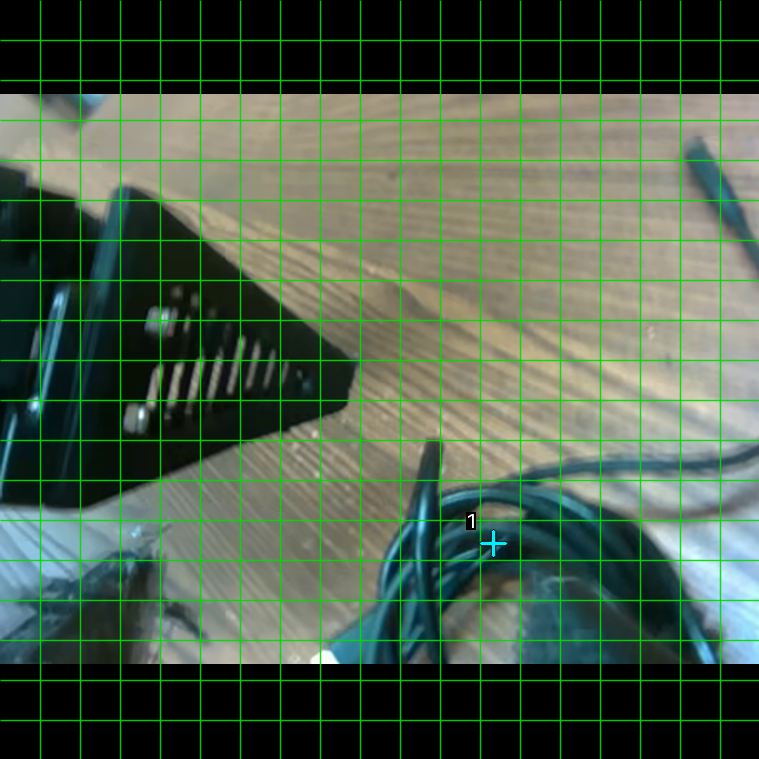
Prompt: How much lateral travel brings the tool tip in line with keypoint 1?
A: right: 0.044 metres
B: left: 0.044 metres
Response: A: right: 0.044 metres

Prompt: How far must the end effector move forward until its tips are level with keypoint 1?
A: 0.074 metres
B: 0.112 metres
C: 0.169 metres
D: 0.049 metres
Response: A: 0.074 metres

